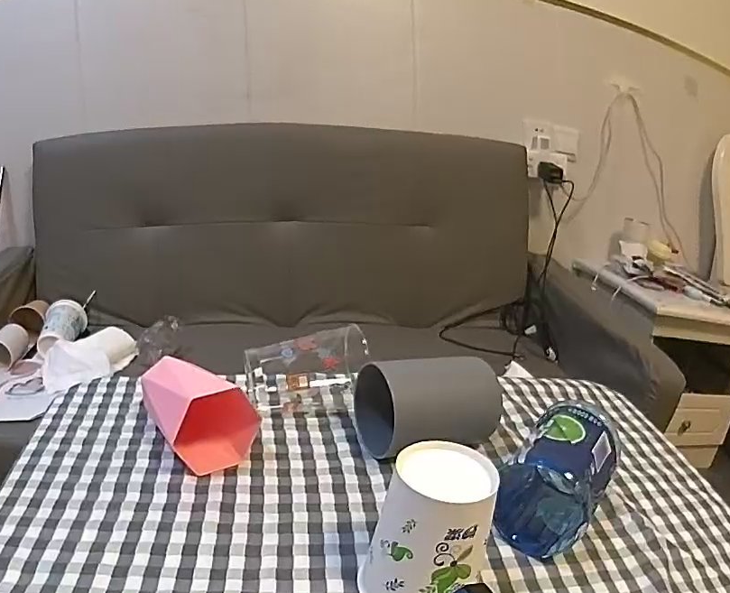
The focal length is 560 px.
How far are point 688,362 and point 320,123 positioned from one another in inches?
42.12

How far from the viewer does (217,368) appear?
981 mm

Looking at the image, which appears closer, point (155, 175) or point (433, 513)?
point (433, 513)

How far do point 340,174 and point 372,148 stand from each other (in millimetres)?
96

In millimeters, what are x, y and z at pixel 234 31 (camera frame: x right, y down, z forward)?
(-257, -633, 1177)

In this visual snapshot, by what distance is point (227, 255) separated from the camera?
1199 millimetres

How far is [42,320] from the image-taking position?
101.0 cm

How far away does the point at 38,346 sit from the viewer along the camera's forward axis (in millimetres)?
929

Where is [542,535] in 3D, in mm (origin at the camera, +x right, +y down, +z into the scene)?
(116, 136, 307)

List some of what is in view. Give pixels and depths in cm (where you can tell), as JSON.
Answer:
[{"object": "grey cup", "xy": [423, 410], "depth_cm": 38.4}, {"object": "pink hexagonal cup", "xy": [203, 414], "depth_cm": 35.0}, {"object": "clear glass", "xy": [307, 362]}, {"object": "blue bottle", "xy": [555, 482], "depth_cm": 29.9}, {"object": "grey sofa", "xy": [279, 242], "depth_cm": 121.7}]

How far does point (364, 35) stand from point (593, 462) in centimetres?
117.1

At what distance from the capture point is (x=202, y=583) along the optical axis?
0.26 meters

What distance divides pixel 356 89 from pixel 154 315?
0.71 meters

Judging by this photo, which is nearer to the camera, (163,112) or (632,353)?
(632,353)

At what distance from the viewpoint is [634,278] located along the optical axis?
1314 millimetres

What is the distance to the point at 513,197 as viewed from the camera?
1.31m

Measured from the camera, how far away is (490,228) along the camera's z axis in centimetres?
130.0

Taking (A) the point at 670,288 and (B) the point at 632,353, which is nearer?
(B) the point at 632,353
